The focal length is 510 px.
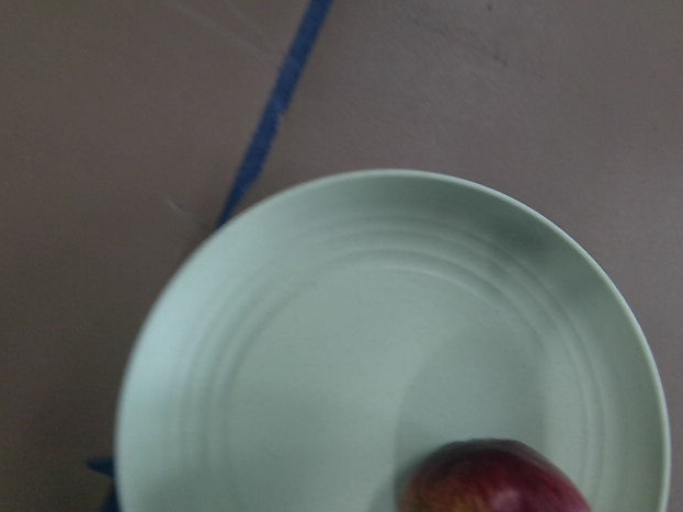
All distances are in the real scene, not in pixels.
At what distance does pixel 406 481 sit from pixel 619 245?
6.09 inches

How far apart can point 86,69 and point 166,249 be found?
0.305 ft

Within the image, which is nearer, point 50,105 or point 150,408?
point 150,408

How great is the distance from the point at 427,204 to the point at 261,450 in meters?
0.132

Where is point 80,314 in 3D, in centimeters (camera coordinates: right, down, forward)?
(-12.0, 2.7, 23.3)

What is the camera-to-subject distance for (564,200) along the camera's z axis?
25.0 centimetres

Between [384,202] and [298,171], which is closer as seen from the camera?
[384,202]

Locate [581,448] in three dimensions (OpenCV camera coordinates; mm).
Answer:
(109, 88, 229)

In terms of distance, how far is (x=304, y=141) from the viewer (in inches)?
9.60

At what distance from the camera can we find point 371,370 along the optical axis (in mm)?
232

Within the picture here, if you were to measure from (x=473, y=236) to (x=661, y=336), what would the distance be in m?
0.112

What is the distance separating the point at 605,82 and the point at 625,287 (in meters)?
0.104

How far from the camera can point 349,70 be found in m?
0.247

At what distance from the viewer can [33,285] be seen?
9.16 inches

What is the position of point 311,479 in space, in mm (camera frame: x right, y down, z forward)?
(-13, 101, 228)

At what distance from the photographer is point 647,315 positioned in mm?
249

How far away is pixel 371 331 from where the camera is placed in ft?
0.766

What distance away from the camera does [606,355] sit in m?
0.224

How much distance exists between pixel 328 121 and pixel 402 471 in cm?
16.8

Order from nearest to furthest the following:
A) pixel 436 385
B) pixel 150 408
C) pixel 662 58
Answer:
pixel 150 408 < pixel 436 385 < pixel 662 58

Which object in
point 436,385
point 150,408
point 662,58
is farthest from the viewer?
point 662,58

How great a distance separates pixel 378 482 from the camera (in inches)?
9.03

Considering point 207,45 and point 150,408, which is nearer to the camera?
point 150,408
